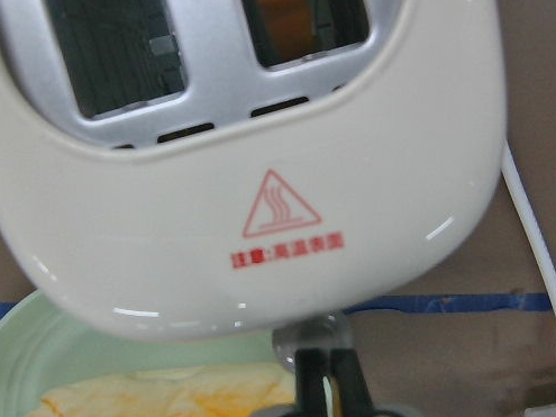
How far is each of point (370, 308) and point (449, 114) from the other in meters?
0.184

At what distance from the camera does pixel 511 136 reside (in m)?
0.265

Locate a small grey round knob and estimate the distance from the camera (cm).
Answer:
(312,337), 15.9 cm

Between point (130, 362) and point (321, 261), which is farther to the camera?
point (130, 362)

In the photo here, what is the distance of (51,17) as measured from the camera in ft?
0.379

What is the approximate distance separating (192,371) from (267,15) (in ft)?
0.658

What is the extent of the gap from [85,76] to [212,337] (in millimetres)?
70

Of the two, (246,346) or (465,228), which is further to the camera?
(246,346)

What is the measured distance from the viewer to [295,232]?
114 millimetres

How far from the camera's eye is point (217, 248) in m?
0.116

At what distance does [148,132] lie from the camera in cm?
11.7

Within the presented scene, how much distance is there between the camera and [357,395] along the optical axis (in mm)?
130

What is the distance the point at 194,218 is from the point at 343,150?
1.41 inches

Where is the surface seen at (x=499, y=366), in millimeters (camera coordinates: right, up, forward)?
(119, -85, 282)

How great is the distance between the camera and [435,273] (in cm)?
27.6

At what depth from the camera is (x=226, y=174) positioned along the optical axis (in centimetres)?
11.4

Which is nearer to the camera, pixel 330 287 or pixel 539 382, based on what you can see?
pixel 330 287

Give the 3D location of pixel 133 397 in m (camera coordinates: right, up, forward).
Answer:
(-0.069, -0.090, 0.253)
